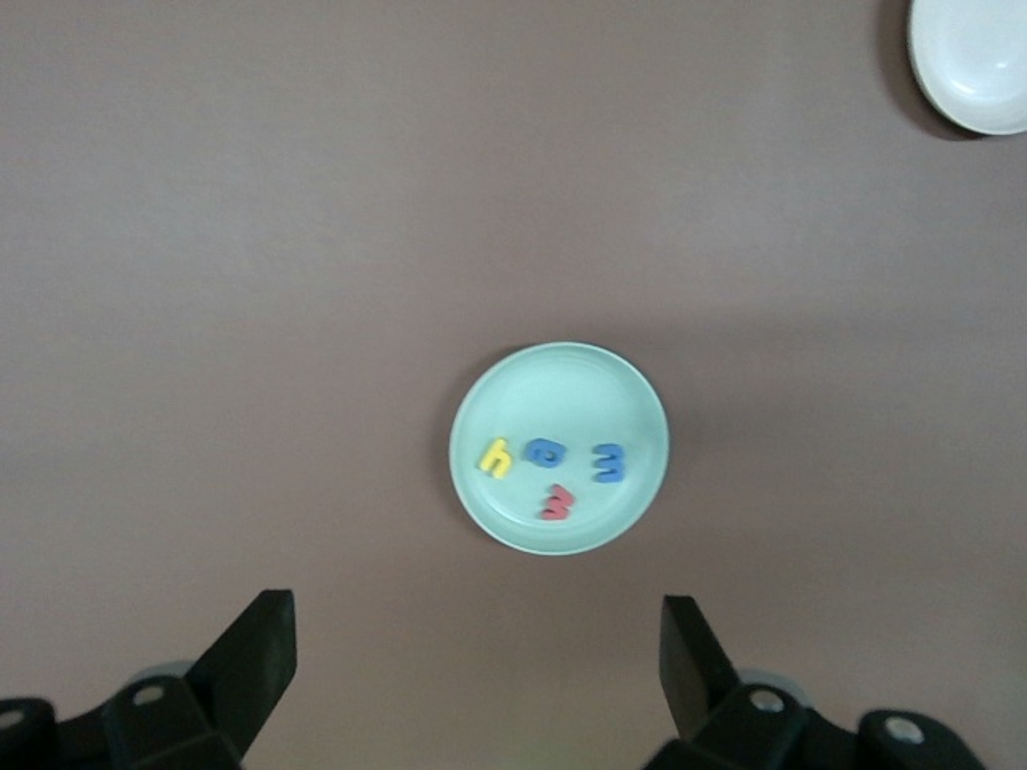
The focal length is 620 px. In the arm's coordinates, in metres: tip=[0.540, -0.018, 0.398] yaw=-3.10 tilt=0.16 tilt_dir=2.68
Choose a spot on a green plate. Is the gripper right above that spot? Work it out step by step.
Green plate: at (575, 397)
Spot straight below the gripper: (444, 389)
Error right in the image ≈ 0.120 m
Error up in the image ≈ -0.012 m
Image right, in the arm's axes = (cos(yaw), sin(yaw)) = (cos(-3.10), sin(-3.10)) = (-0.999, -0.042)
Image up, in the arm's axes = (-sin(yaw), cos(yaw)) = (0.042, -0.999)
Move = error right × image right + error up × image up = 0.120 × (-0.999, -0.042) + (-0.012) × (0.042, -0.999) = (-0.120, 0.007) m
New position = tip + move = (0.540, -0.018) + (-0.120, 0.007) = (0.420, -0.011) m
Length of the move = √((-0.120)² + 0.007²) = 0.120 m
Lined up (within 0.02 m)? 0.120 ≥ 0.02, so no
